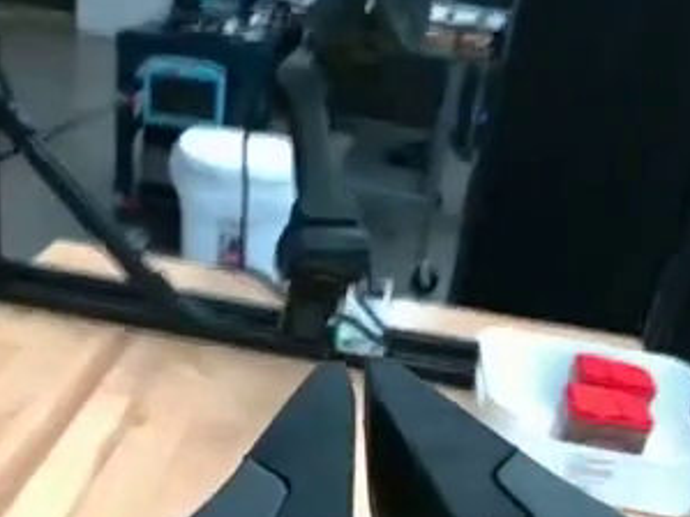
* **farther from lens, the spot at pixel <81, 153> or the spot at pixel <181, 243>:** the spot at pixel <81, 153>
* **the spot at pixel <38, 379> camera range:** 2 feet
* **the spot at pixel <160, 328> compared to the spot at pixel <628, 181>, nearer:** the spot at pixel <160, 328>
* **depth at the spot at pixel <642, 65>:** 4 feet
